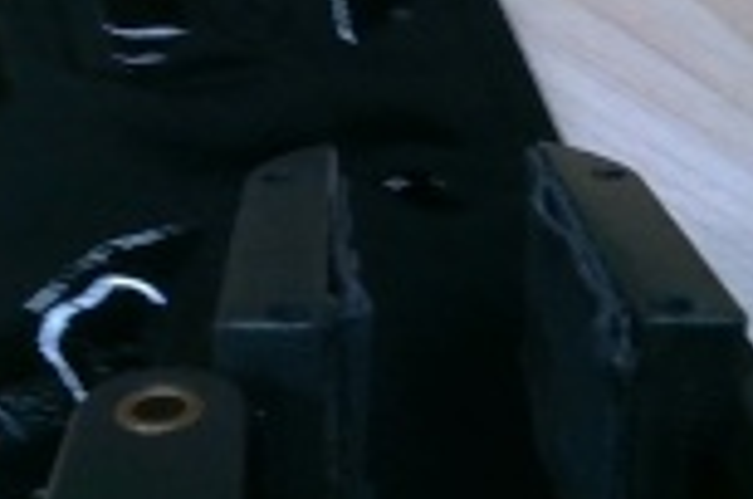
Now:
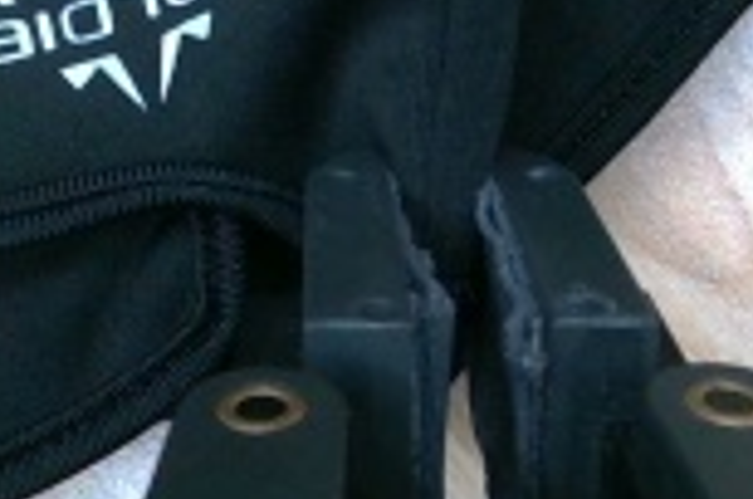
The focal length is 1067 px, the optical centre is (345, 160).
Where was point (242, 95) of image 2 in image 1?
moved
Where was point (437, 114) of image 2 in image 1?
moved
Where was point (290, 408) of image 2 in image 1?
on the gripper
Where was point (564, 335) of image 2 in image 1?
on the gripper
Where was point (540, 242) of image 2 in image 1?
on the gripper
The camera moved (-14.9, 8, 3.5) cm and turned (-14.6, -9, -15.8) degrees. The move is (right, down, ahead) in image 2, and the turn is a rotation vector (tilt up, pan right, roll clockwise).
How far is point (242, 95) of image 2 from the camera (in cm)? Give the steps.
Match in image 1: it moved, so can't triangulate
Estimated depth ≈ 8.1 cm
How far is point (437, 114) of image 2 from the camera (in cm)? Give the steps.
Match in image 1: it moved, so can't triangulate
Estimated depth ≈ 8.4 cm
